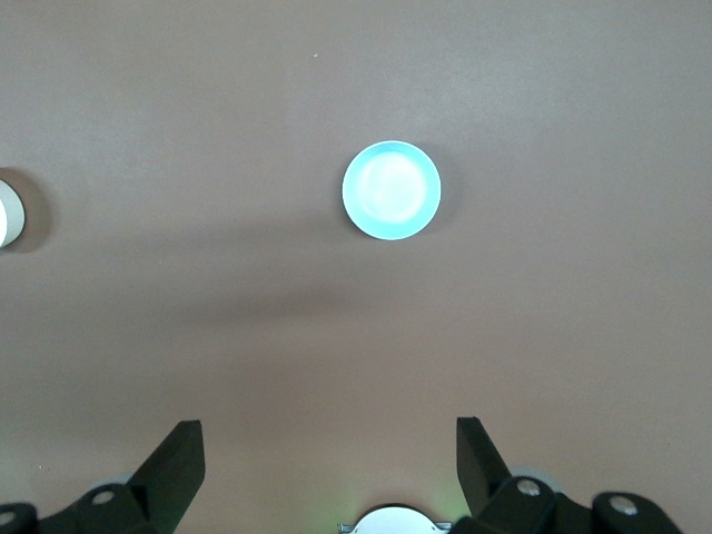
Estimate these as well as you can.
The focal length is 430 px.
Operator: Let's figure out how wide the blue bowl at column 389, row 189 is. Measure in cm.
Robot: 12.6 centimeters.
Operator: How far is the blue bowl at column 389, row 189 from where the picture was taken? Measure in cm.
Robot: 56.2 centimeters.
